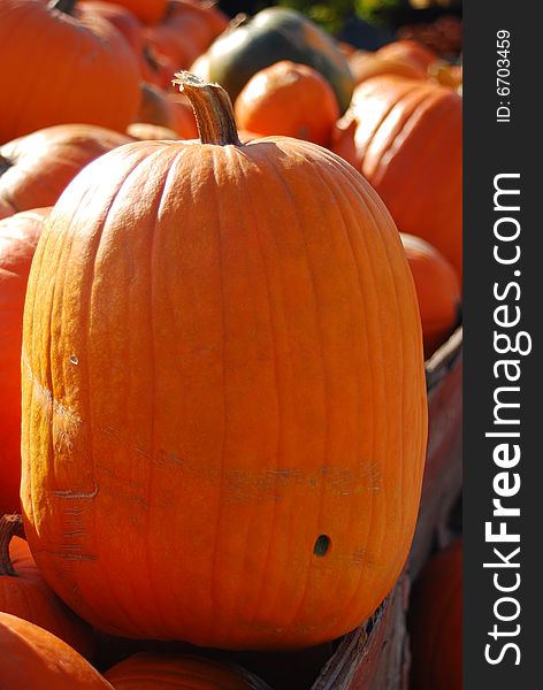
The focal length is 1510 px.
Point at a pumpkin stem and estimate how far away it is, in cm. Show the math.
Location: (209, 109)
Edge pixels: (185, 71), (234, 145)
Apparent size = sqrt((234 - 185)**2 + (145 - 71)**2) = 89 px
Physical size ~ 6.3 cm
Distance = focal length * physical size / apparent size = 1510 * 6.3 / 89 = 106.9 cm
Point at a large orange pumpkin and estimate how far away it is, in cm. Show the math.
Location: (220, 393)
Edge pixels: (215, 85), (229, 646)
Apparent size = sqrt((229 - 215)**2 + (646 - 85)**2) = 561 px
Physical size ~ 38.2 cm
Distance = focal length * physical size / apparent size = 1510 * 38.2 / 561 = 102.8 cm
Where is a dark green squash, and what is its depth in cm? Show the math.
Location: (274, 48)
Edge pixels: (211, 47), (344, 58)
Apparent size = sqrt((344 - 211)**2 + (58 - 47)**2) = 133 px
Physical size ~ 20.2 cm
Distance = focal length * physical size / apparent size = 1510 * 20.2 / 133 = 229.3 cm
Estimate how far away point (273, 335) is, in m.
1.004
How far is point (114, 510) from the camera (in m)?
1.023
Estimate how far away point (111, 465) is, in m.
1.016
